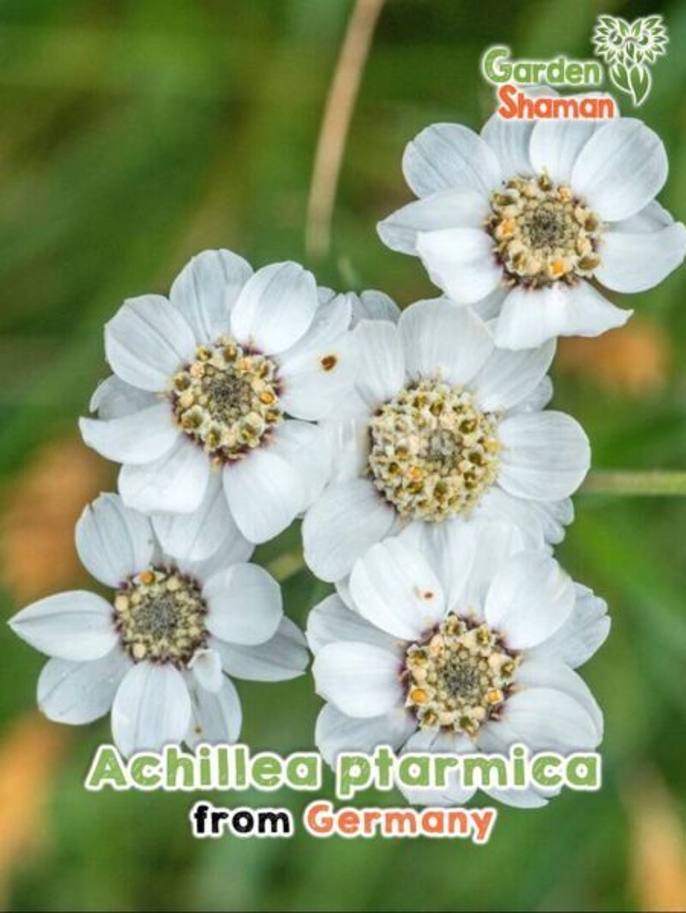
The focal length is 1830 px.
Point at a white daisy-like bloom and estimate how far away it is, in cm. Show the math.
Location: (456, 654)
Endpoints: (316, 654), (599, 645)
Size in the image = √((599 − 316)² + (654 − 645)²) = 283 px
Physical size ≈ 1.6 cm
Distance from the camera = focal length × physical size ÷ size in the image = 1830 × 1.6 ÷ 283 = 10.3 cm
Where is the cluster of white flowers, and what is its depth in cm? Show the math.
Location: (365, 465)
Endpoints: (133, 752), (639, 124)
Size in the image = √((639 − 133)² + (752 − 124)²) = 806 px
Physical size ≈ 4.5 cm
Distance from the camera = focal length × physical size ÷ size in the image = 1830 × 4.5 ÷ 806 = 10.2 cm
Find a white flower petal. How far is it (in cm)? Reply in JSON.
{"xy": [555, 314], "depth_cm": 10.2}
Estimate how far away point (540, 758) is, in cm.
10.4
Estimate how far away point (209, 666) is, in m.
0.10
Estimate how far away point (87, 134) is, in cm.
14.3
